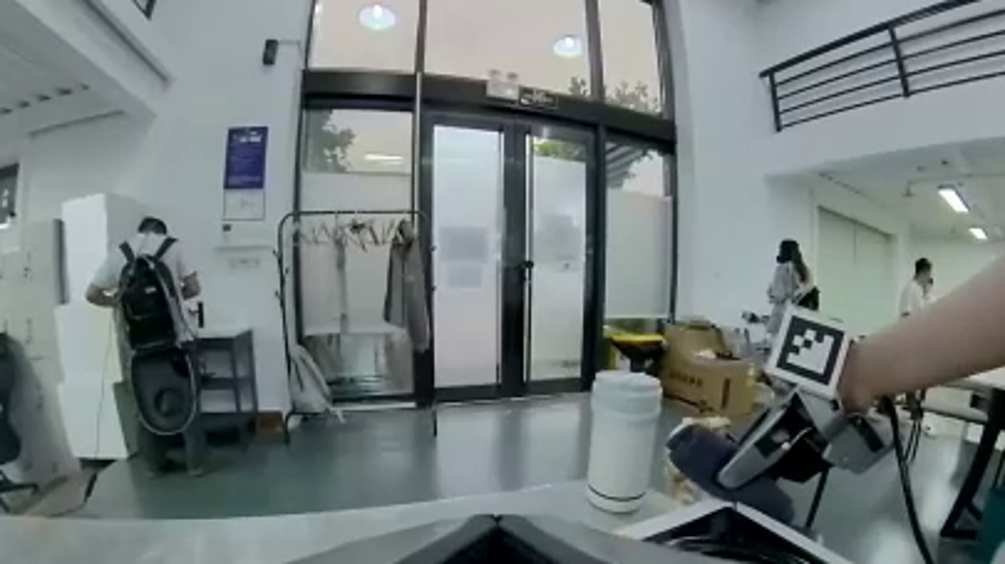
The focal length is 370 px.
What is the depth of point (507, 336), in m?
3.154
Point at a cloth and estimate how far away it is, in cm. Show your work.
Position in the image: (408, 314)
Opposite edges: (408, 222), (408, 334)
Span in the image = 334 - 222 = 112 px
True span ≈ 73.8 cm
Distance from the camera = focal length · true span / span in the image = 370 · 73.8 / 112 = 243.8 cm
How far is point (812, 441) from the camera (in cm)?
26.9
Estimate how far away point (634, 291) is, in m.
3.465
